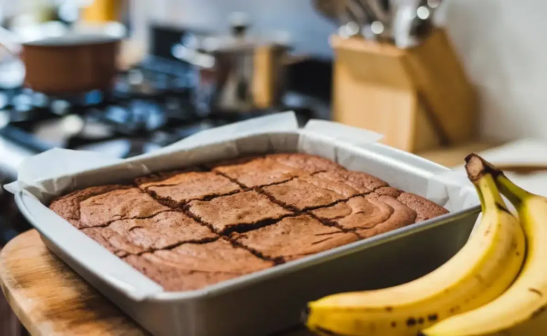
the banana bunch near (443, 282) vs the brownie near (237, 216) nearer = The banana bunch.
camera-to-sliced brownie near (197, 264) distance = 594 millimetres.
the knife block near (405, 92) physical width = 124 millimetres.
the sliced brownie near (197, 264) longest dimension = 91 millimetres.
the brownie near (237, 216) major axis length = 269 millimetres.
